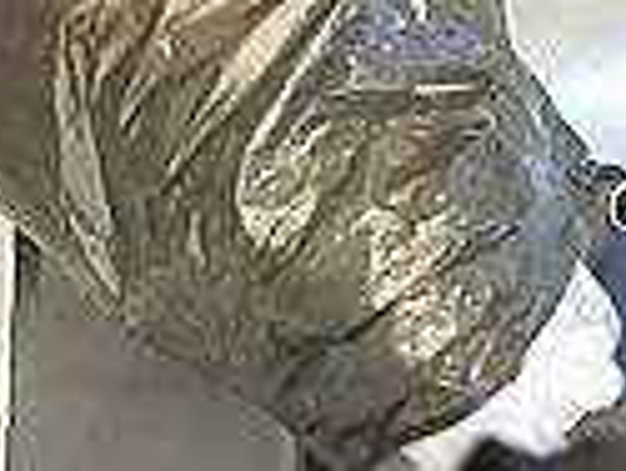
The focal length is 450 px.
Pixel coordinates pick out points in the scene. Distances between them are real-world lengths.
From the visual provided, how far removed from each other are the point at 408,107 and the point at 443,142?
0.015 m

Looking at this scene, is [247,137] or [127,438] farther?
[127,438]

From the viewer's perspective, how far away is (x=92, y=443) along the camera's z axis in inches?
12.68

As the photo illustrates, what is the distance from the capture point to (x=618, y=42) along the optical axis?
92.6cm

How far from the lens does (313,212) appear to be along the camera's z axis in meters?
0.136

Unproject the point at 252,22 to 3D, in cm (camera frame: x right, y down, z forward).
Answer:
(-1.7, -6.2, 13.3)

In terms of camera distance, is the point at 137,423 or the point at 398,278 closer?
the point at 398,278

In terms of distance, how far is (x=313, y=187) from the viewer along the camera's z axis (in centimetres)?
13.6

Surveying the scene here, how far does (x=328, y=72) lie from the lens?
13.4cm

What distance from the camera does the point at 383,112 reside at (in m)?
0.136

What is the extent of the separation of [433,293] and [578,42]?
99.9cm

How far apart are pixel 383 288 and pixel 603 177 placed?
503 mm

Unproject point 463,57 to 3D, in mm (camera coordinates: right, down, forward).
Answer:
(49, -58, 145)

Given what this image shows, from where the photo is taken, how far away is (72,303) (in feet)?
1.061

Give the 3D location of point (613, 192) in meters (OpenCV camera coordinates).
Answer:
(0.349, -0.049, 0.507)

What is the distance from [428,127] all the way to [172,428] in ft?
0.978

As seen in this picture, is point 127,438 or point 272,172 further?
point 127,438

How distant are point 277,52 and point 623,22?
1116mm

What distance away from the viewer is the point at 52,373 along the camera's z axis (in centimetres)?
31.8

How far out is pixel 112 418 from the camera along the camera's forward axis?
0.327m
